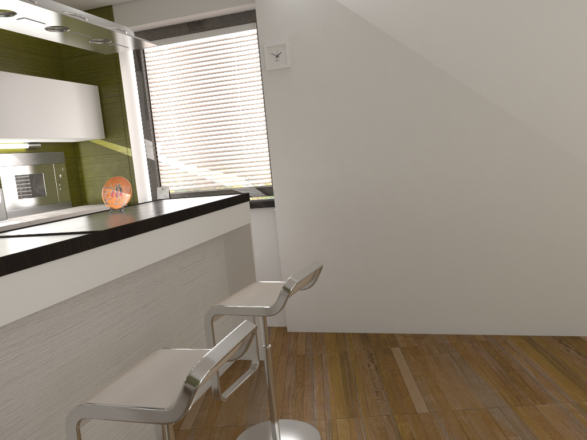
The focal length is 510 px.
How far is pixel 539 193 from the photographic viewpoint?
3272 millimetres

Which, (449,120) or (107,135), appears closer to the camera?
(449,120)

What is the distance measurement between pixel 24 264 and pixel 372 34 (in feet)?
8.84

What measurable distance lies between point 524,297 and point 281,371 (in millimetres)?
1686

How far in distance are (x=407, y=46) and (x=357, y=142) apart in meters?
0.71

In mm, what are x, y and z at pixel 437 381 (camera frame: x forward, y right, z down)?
(2886, 815, 919)

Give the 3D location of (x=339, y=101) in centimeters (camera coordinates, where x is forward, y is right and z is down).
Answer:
(355, 32, -83)

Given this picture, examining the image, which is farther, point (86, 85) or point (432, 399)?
point (86, 85)

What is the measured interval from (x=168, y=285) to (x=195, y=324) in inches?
14.9

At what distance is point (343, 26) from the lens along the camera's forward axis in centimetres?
347

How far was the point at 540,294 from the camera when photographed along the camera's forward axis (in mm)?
3359

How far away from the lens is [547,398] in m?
2.59

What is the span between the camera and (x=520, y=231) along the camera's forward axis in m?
3.34

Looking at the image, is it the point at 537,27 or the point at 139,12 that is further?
the point at 139,12

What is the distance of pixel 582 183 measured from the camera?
3.19 m

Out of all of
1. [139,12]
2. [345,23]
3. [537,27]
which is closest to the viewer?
[537,27]

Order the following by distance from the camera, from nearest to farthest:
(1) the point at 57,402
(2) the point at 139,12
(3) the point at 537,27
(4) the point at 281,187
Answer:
1. (1) the point at 57,402
2. (3) the point at 537,27
3. (4) the point at 281,187
4. (2) the point at 139,12

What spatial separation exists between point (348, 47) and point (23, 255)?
261 centimetres

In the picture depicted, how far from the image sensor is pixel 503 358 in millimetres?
3099

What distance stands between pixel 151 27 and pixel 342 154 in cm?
194

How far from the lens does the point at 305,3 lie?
3.52 metres

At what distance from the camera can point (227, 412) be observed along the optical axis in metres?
2.76

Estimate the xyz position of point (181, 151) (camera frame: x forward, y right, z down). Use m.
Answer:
(4.30, -0.95, -0.58)
